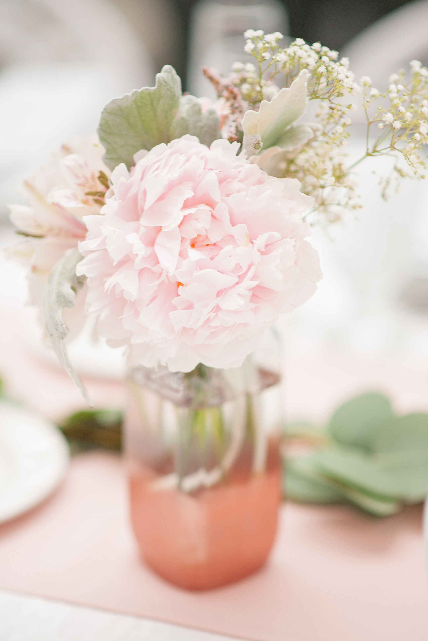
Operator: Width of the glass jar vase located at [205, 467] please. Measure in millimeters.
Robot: 88 millimeters
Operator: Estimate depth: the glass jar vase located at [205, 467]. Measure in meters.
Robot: 0.505 meters
